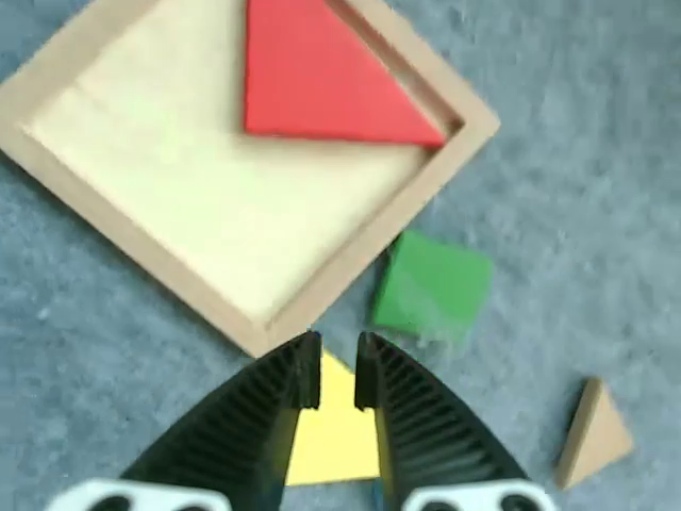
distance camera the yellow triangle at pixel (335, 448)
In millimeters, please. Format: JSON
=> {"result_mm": 174}
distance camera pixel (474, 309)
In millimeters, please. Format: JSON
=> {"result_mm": 170}
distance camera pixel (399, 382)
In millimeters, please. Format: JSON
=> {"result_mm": 105}
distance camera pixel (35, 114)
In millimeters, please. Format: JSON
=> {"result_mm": 149}
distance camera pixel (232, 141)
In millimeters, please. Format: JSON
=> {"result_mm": 160}
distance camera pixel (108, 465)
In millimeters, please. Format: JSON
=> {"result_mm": 166}
